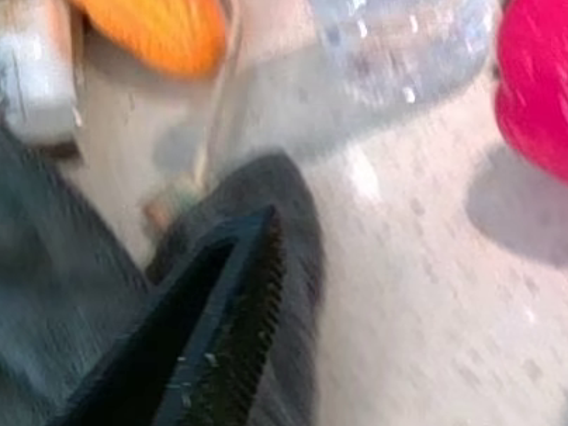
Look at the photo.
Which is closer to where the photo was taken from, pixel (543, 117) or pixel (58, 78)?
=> Pixel (543, 117)
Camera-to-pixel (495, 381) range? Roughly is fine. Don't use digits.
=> Twenty-five centimetres
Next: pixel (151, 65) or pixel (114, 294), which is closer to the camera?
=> Pixel (114, 294)
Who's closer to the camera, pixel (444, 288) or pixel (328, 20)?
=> Pixel (444, 288)
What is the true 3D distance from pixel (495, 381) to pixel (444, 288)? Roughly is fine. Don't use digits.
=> Four centimetres
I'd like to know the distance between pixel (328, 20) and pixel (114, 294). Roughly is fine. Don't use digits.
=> Twelve centimetres
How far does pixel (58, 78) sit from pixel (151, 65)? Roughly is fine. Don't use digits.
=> Four centimetres
